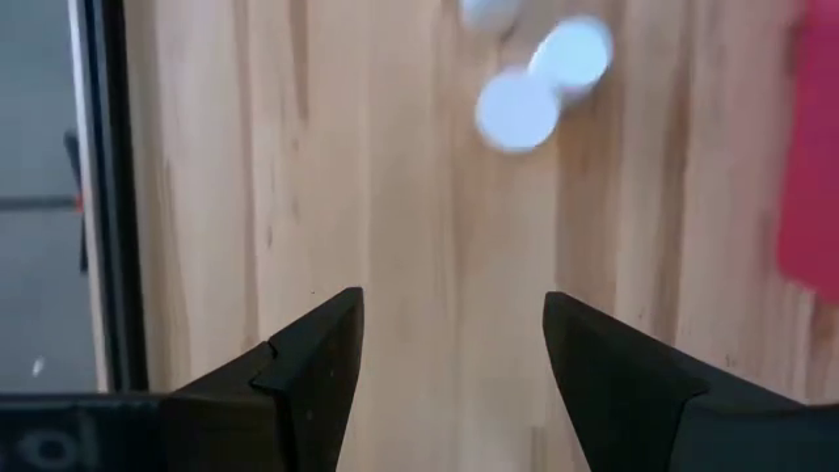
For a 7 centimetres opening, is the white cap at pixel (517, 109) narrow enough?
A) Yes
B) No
A

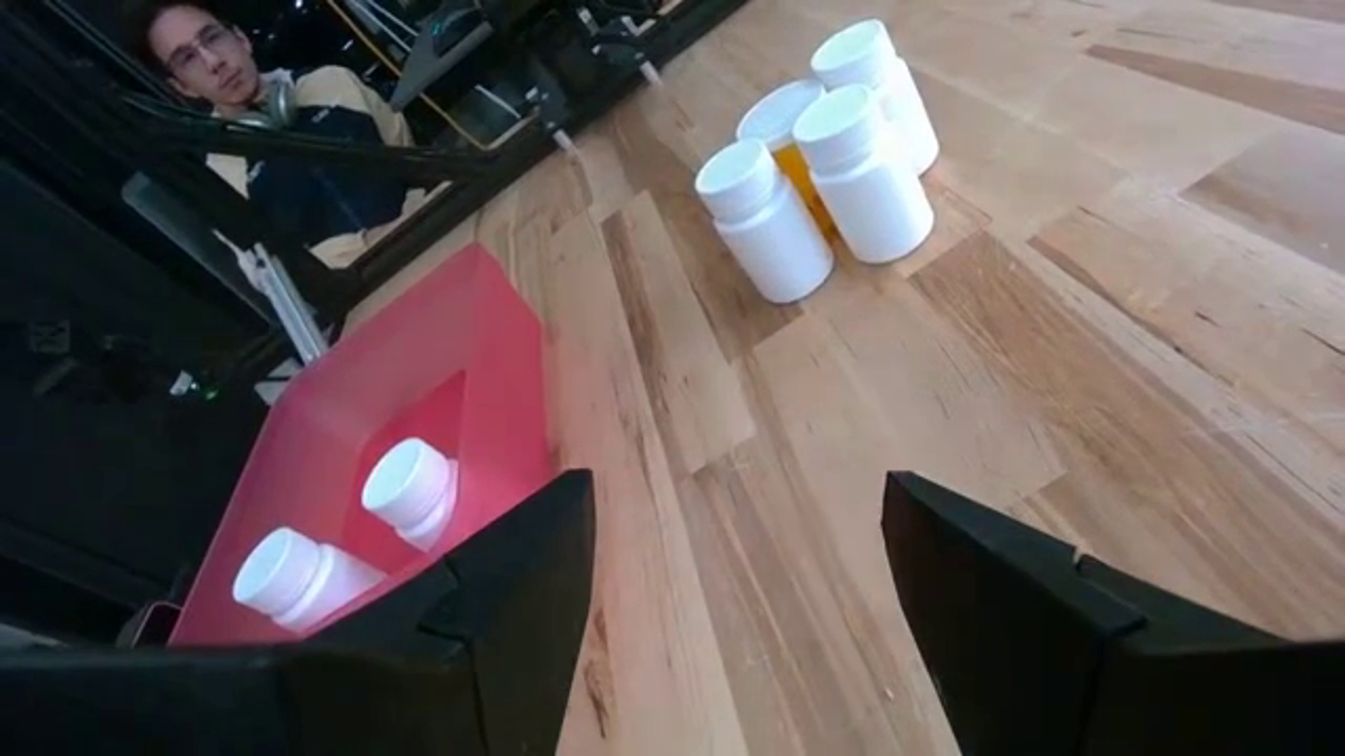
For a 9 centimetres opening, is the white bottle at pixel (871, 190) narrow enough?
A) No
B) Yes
B

